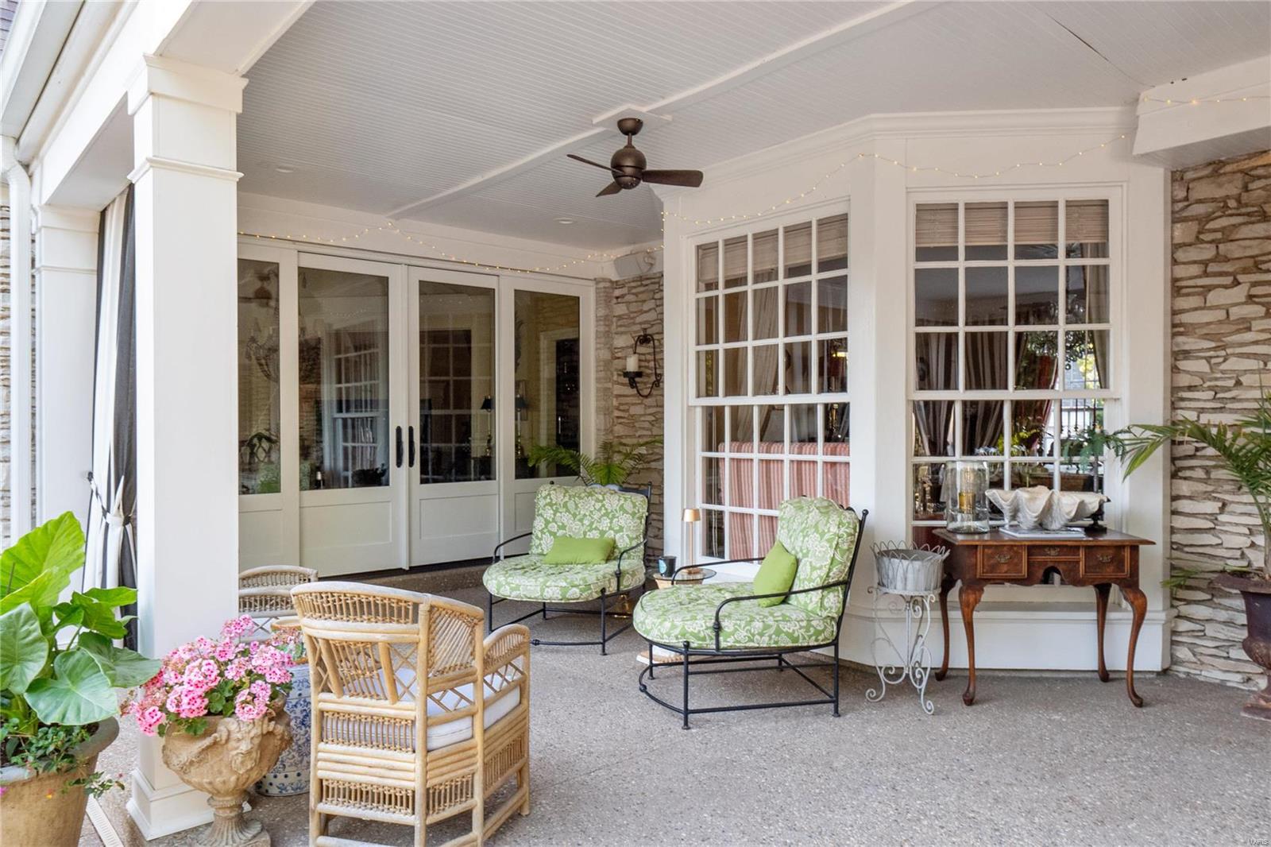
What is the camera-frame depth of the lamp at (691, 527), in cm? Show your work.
Edges: (691, 507), (691, 565)
Real size across the line of sight ≈ 33.1 cm
Apparent size = 565 − 507 = 58 px
Focal length ≈ 850 px
Distance from the camera = focal length × real size ÷ apparent size = 850 × 33.1 ÷ 58 = 485.1 cm
